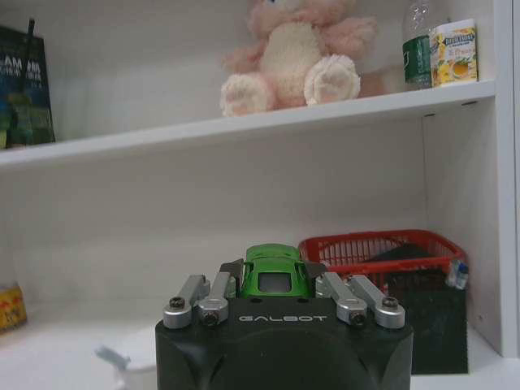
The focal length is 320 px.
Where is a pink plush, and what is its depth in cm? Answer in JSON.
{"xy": [298, 64], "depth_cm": 47.3}
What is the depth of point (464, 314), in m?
0.368
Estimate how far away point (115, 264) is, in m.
0.734
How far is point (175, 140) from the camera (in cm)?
44.1
